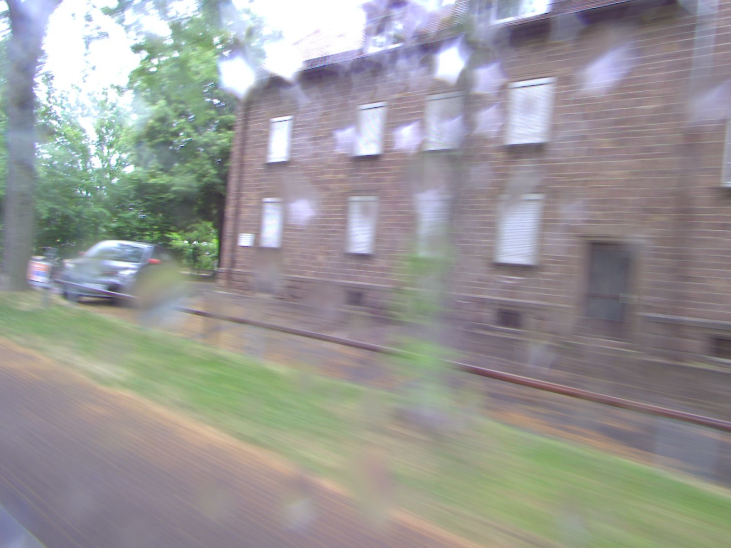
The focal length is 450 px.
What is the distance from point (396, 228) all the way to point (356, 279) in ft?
7.30

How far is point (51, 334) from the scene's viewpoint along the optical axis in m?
6.60

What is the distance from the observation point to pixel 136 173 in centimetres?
2300

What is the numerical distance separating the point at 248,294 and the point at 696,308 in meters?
14.9

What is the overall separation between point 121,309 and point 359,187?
837cm

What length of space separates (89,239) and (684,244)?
22503 millimetres

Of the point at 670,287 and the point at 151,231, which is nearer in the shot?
the point at 670,287

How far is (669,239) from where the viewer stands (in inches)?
413

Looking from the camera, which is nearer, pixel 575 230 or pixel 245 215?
pixel 575 230

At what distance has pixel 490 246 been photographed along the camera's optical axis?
13.0 meters

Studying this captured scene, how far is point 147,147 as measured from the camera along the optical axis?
23413mm

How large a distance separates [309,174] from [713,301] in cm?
1298

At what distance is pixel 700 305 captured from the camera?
10.1 metres

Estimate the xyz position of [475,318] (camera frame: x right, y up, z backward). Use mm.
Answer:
(3222, -1251, -12973)

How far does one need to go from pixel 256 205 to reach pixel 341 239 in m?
4.67

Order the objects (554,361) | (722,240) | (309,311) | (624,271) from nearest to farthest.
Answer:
(554,361), (722,240), (624,271), (309,311)

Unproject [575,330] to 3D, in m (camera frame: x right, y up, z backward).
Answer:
(5.49, -1.41, -11.49)

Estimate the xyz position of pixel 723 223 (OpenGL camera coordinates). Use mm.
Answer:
(8157, 1114, -9942)

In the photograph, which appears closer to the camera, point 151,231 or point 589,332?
point 589,332

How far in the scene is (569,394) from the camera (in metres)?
6.33

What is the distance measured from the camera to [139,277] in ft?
36.1

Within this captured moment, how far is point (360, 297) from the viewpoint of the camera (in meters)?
15.5

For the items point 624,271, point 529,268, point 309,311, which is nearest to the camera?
point 624,271
